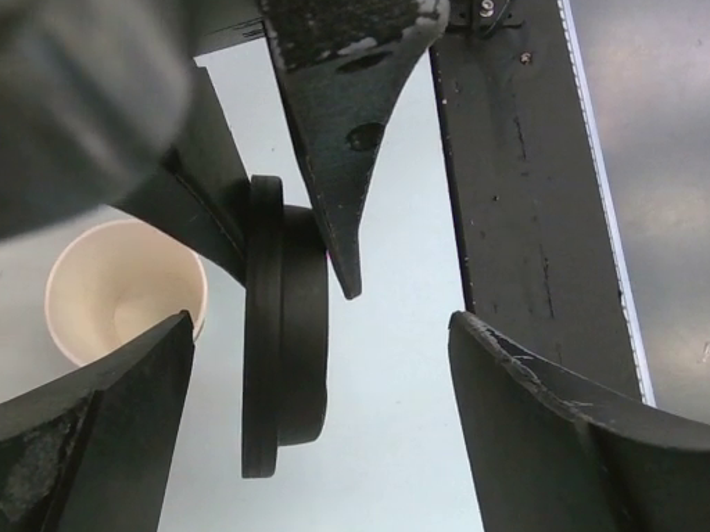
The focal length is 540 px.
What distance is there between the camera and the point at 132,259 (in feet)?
1.132

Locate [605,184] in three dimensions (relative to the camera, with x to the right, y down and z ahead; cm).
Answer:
(20.3, -6.6, 44.9)

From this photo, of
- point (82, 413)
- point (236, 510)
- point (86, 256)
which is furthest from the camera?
point (236, 510)

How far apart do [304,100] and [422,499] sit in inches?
13.64

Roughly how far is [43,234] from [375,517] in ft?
1.011

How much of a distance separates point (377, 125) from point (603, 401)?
6.2 cm

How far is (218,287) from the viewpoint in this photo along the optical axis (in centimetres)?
38.9

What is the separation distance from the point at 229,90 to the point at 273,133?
51 mm

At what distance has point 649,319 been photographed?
42.6cm

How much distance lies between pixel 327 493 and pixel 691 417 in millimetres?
274

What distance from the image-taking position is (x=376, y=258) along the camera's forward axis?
0.410m

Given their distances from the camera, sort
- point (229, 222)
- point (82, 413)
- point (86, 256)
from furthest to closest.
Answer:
point (86, 256), point (229, 222), point (82, 413)

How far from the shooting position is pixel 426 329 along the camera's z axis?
15.86 inches

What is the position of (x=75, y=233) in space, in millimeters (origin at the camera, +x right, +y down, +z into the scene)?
(-205, -24, 384)

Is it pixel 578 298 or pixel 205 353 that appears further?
pixel 578 298

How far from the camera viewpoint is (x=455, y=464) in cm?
38.3

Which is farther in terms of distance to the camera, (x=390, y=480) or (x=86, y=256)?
(x=390, y=480)

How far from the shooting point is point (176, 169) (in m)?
0.104

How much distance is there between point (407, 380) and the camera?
39.2 cm

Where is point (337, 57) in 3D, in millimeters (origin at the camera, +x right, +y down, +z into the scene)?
(-3, -30, 76)

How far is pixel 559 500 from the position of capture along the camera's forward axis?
0.084 metres

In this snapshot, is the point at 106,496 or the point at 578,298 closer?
the point at 106,496

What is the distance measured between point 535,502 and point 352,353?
0.300 meters
